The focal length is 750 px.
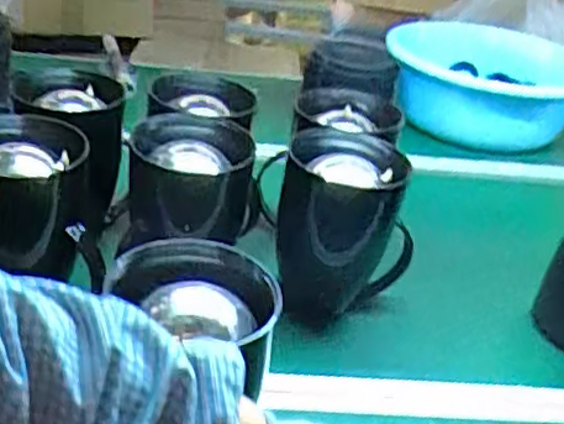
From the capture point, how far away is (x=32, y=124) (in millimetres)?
777

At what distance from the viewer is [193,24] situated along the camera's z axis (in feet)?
7.363

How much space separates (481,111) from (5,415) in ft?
3.863

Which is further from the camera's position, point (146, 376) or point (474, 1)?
point (474, 1)

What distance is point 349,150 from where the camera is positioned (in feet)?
2.806

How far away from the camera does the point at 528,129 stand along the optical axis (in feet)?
4.615

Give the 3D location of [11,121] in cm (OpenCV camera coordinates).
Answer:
(-28.6, -9.6, 77.6)

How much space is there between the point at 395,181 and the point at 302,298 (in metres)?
0.178

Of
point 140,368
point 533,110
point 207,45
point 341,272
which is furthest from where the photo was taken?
point 207,45

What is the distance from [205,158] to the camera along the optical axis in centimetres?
76.4

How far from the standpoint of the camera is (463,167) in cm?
123.6

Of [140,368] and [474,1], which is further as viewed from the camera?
[474,1]

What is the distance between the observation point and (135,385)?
38.2cm

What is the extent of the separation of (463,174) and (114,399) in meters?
0.957

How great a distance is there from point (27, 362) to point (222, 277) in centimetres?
26.7

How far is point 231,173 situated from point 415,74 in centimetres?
63.2

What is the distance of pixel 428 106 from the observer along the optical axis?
4.391ft

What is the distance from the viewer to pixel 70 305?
379 mm

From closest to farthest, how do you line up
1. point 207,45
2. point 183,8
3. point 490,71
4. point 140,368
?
point 140,368, point 490,71, point 183,8, point 207,45

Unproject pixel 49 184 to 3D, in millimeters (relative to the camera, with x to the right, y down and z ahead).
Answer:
(-224, -26, 708)

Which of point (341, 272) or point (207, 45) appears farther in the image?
point (207, 45)

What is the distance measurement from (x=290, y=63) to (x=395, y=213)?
2047 millimetres

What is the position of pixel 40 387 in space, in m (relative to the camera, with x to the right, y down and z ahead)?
(-0.115, 0.084, 0.347)
